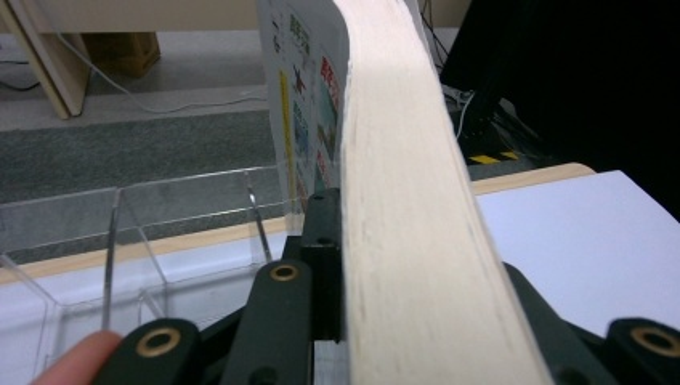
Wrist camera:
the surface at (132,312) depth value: 0.199 m
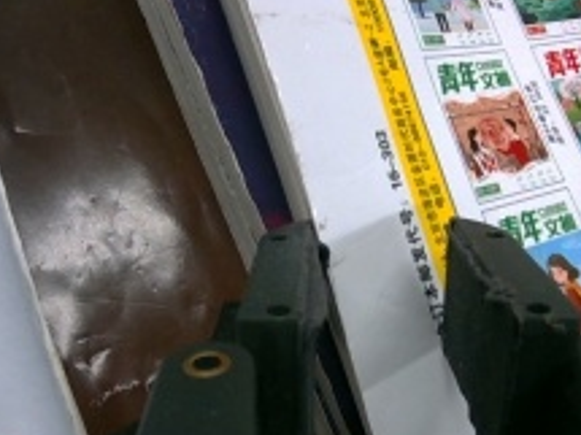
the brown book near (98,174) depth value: 0.135 m
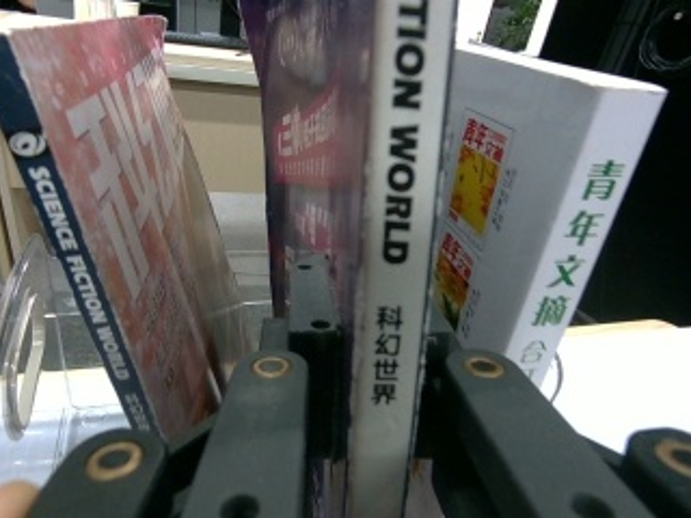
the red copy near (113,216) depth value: 0.093 m
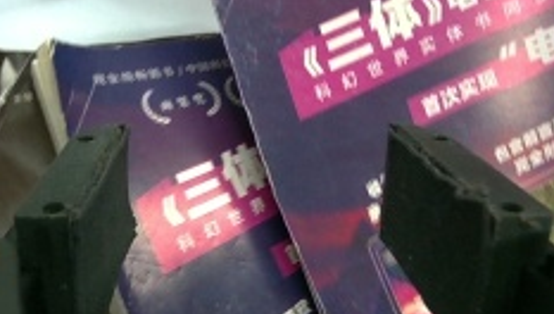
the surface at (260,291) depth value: 0.154 m
